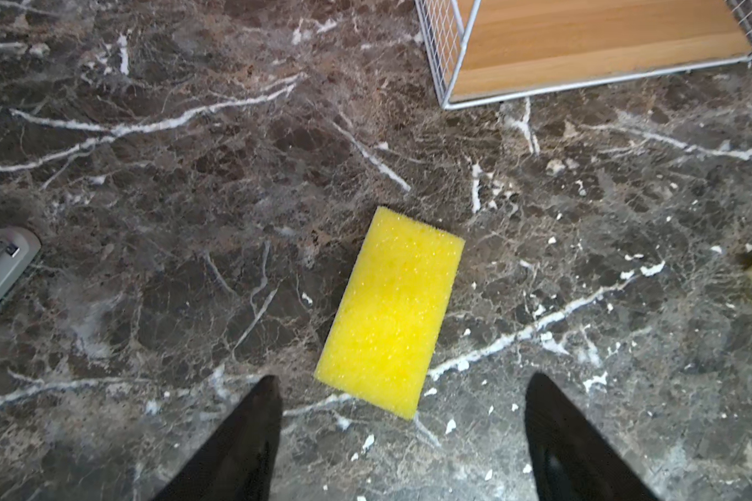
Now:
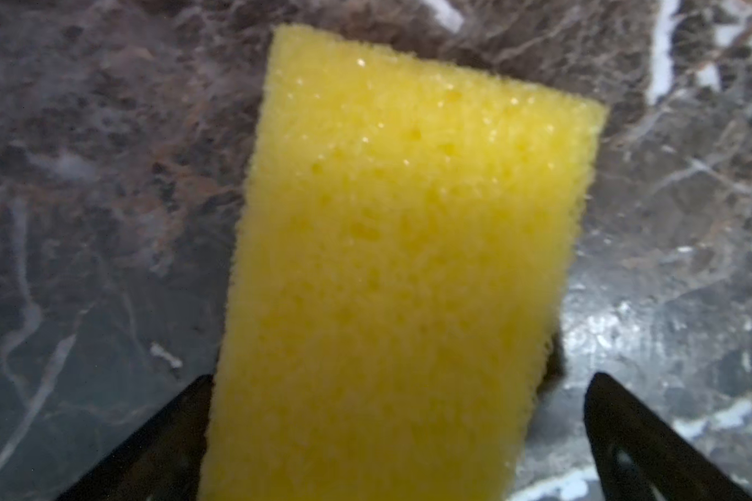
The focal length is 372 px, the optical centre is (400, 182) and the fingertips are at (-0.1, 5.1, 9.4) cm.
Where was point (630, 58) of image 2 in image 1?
[465, 198]
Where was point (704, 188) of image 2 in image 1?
[497, 241]
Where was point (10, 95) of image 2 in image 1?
[272, 209]
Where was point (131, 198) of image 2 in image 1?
[303, 241]
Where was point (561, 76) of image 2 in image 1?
[443, 204]
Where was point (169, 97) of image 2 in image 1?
[319, 209]
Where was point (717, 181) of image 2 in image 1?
[501, 238]
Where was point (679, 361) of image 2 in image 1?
[499, 307]
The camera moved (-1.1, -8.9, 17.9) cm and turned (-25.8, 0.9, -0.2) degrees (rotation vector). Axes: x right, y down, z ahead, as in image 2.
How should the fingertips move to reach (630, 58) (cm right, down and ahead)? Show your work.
In image 1: (465, 198)
Lens distortion: small
With the camera's turn undone = (465, 198) rotated by (25.8, -0.9, 0.2) degrees = (465, 22)
Parallax in x = 465 - 630 = -165 px
Pixels from centre = 465 - 400 = 65 px
Depth = (focal length * move right - pixels from centre * move ahead) / parallax = (372 * (-1.1) - 65 * 17.9) / (-165) = (-409.2 - 1163.5) / (-165) = -1572.7 / (-165) = 9.5 cm
Right of the camera: about 5.9 cm
Down from the camera: about -3.0 cm
Offset = (right, down, depth) - fingertips = (5.9, -3.0, 9.5) - (-0.1, 5.1, 9.4) = (6.0, -8.1, 0.1) cm
Would the fingertips close on that exact spot? no
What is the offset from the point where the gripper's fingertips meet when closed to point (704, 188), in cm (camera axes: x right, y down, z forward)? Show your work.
In image 1: (497, 241)
Lens distortion: small
With the camera's turn undone = (497, 241) rotated by (25.8, -0.9, 0.2) degrees = (494, 70)
Parallax in x = 494 - 704 = -210 px
Pixels from centre = 494 - 400 = 94 px
Depth = (focal length * move right - pixels from centre * move ahead) / parallax = (372 * (-1.1) - 94 * 17.9) / (-210) = (-409.2 - 1682.6) / (-210) = -2091.8 / (-210) = 10.0 cm
Right of the camera = (x - centre x) * depth / focal length = (704 - 400) * 10.0 / 372 = 8.2 cm
Down from the camera = (y - centre y) * depth / focal length = (188 - 182) * 10.0 / 372 = 0.2 cm
Offset = (right, down, depth) - fingertips = (8.2, 0.2, 10.0) - (-0.1, 5.1, 9.4) = (8.3, -4.9, 0.6) cm
Would the fingertips close on that exact spot? no
